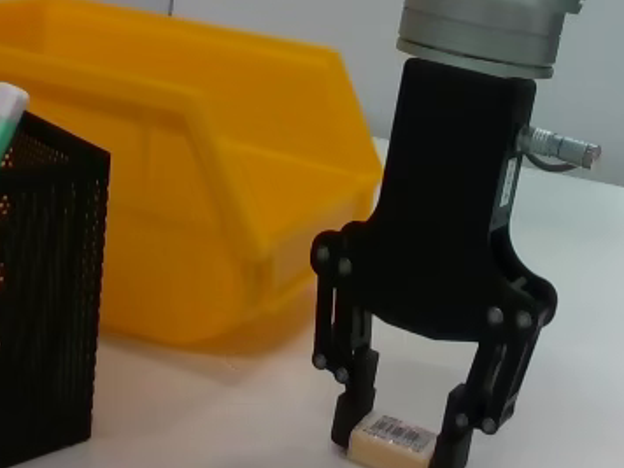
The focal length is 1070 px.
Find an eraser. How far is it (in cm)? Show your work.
Pixel: (391, 447)
Edge pixels: (352, 433), (430, 461)
Apparent span = √((430 − 352)² + (461 − 433)²) = 83 px
True span ≈ 3.0 cm
Distance = focal length × true span ÷ apparent span = 1070 × 3.0 ÷ 83 = 38.7 cm
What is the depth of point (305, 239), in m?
0.48
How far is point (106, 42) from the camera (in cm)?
58.7
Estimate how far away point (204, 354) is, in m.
0.47
